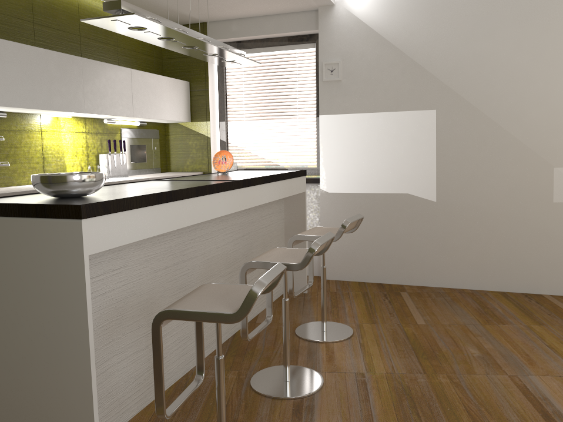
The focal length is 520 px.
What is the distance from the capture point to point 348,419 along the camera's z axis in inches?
101

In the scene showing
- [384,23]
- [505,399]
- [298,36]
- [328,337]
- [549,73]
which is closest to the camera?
[505,399]

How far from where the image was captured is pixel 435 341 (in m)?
3.58

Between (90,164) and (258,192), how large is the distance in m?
1.90

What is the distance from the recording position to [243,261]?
390 centimetres

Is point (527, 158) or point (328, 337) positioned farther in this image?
point (527, 158)

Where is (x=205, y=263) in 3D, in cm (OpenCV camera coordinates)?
(-49, 34, 332)

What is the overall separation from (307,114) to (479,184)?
186cm

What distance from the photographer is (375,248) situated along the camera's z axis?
16.7 feet

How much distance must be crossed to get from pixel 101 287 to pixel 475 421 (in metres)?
1.89

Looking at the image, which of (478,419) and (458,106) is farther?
(458,106)

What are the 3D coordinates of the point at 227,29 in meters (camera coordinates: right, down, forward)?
(-0.57, -1.90, 5.43)

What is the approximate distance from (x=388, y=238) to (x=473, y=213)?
2.63ft

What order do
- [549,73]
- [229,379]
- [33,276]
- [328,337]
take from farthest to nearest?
[549,73] > [328,337] > [229,379] > [33,276]

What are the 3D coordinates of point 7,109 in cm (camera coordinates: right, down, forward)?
(-187, -70, 354)

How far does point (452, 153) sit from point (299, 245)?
162cm

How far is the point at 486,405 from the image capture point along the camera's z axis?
8.80ft

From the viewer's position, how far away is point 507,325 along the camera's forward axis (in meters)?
3.87

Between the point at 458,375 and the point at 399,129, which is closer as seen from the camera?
the point at 458,375

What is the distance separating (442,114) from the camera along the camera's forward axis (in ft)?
15.5

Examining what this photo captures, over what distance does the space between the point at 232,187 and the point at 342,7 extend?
2.62m

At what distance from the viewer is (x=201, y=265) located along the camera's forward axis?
129 inches

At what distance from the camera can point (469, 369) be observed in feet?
10.2
